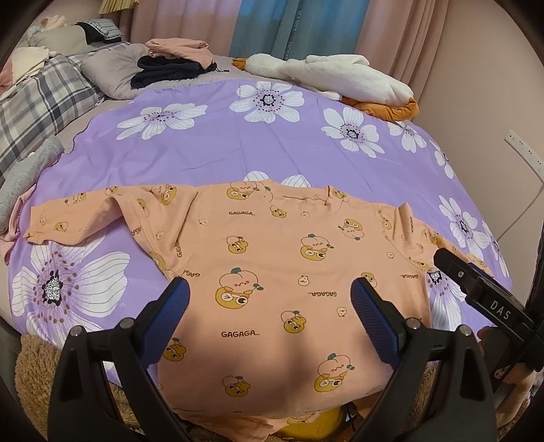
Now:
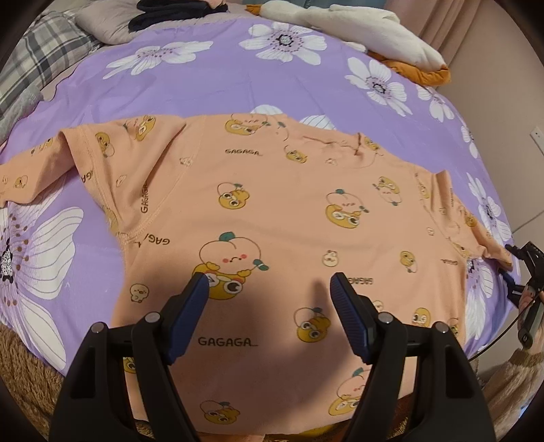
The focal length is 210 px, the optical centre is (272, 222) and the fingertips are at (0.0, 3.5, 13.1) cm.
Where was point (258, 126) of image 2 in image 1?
[250, 191]
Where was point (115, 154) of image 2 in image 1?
[150, 215]
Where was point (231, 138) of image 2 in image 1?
[232, 202]
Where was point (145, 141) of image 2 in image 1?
[170, 206]
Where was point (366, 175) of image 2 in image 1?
[333, 220]
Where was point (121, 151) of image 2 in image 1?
[154, 212]
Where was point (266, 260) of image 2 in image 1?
[261, 283]
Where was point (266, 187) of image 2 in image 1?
[258, 237]
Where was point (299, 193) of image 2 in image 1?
[281, 239]
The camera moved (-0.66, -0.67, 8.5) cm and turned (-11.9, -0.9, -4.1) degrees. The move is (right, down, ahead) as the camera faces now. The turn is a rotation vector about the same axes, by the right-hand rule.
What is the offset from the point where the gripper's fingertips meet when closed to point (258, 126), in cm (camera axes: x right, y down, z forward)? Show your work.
In image 1: (250, 191)
Lens distortion: too large to triangulate
Depth ≈ 21.0 cm
Right of the camera ≈ -1.5 cm
Down from the camera ≈ -10.4 cm
Offset = (right, down, depth) - fingertips = (-1.5, -10.4, 21.0) - (0.0, 3.5, 13.1) = (-1.5, -13.9, 7.9) cm
Between the fingers? no
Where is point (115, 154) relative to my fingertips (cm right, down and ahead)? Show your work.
In image 1: (150, 215)
Lens distortion: too large to triangulate
Depth ≈ 13.8 cm
Right of the camera ≈ -13.8 cm
Down from the camera ≈ -6.0 cm
Offset = (right, down, depth) - fingertips = (-13.8, -6.0, 13.8) - (0.0, 3.5, 13.1) = (-13.8, -9.5, 0.7) cm
Between the fingers? no
